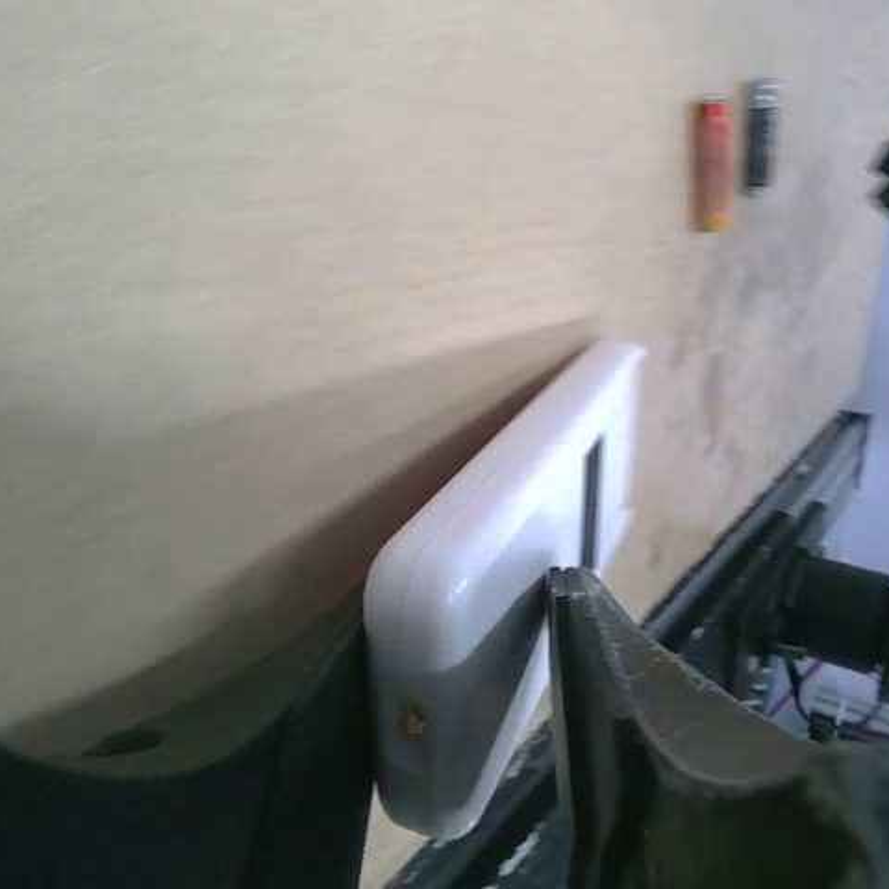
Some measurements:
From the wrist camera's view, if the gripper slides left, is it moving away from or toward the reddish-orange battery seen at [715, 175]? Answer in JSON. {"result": "away from"}
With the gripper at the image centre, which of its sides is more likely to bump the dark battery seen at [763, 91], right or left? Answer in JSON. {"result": "right"}
